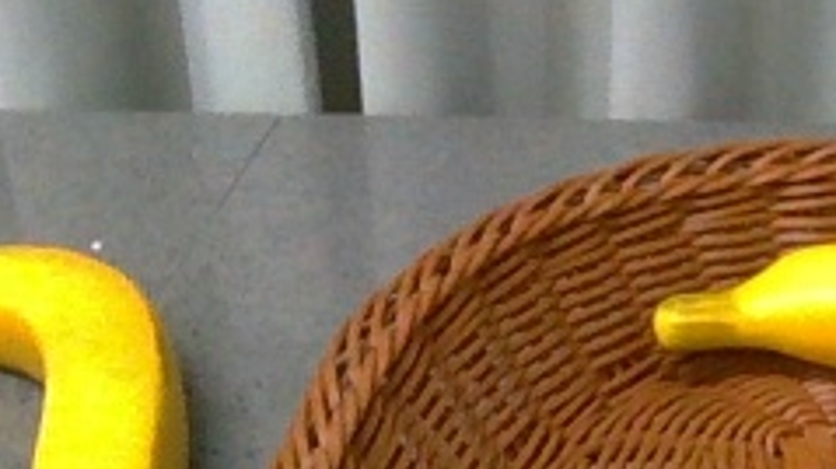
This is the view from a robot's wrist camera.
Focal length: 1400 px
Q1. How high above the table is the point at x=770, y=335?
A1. 3 cm.

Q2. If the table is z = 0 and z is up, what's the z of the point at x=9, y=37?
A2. 3 cm.

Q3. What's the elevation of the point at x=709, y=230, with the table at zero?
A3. 5 cm.

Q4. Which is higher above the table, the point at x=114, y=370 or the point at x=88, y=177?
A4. The point at x=114, y=370.

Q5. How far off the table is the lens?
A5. 23 cm.

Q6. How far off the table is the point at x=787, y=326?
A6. 3 cm.

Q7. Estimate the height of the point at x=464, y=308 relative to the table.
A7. 6 cm.

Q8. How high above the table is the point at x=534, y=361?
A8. 3 cm.

